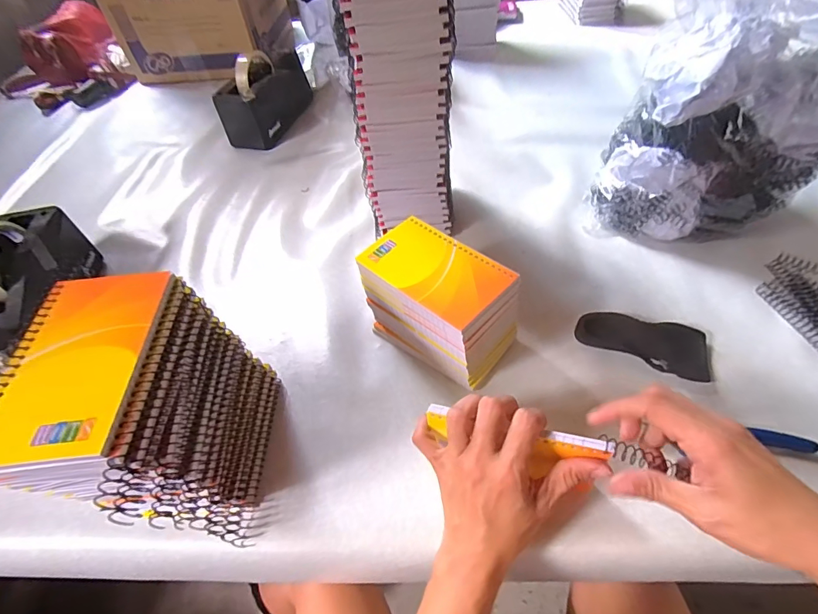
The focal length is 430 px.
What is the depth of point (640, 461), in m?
0.290
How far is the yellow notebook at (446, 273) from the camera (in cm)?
38.8
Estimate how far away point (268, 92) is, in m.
0.722
